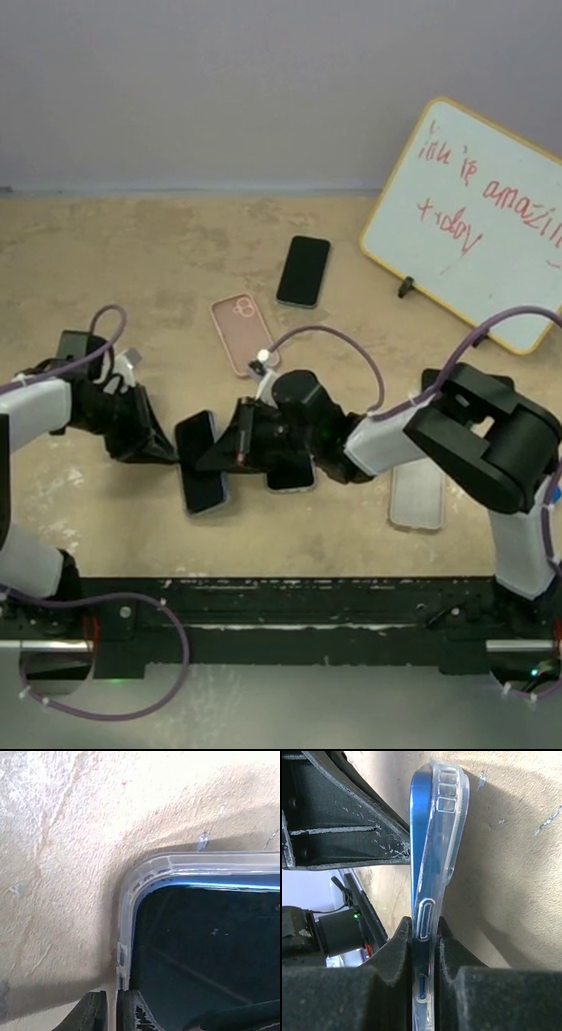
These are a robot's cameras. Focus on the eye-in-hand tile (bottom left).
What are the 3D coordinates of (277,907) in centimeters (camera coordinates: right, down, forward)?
(4.1, 0.5, 12.2)

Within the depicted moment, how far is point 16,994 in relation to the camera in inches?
4.93

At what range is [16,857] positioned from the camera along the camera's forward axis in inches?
3.80

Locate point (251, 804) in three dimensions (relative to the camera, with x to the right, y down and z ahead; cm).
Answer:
(3.8, -2.9, 14.2)

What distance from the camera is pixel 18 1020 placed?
0.133 metres

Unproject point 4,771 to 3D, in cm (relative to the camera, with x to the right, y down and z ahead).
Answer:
(-2.7, -2.4, 8.3)

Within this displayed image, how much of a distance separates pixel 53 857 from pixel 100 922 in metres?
0.033

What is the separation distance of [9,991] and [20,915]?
0.030m

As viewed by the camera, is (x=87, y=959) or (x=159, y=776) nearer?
(x=159, y=776)

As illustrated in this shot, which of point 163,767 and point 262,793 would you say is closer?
point 163,767

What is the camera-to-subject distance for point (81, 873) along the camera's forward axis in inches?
4.42

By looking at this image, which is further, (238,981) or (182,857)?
(238,981)

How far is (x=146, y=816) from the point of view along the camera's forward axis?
11.5 cm

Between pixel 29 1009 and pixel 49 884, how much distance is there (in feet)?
0.166

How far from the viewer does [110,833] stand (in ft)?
0.363

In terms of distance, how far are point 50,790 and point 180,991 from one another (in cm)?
8.6

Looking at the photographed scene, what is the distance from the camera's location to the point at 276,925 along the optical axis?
127 mm

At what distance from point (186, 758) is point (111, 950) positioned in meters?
0.067

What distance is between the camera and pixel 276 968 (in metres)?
0.140

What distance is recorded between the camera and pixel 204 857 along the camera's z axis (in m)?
0.124

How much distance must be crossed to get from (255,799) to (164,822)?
0.040m
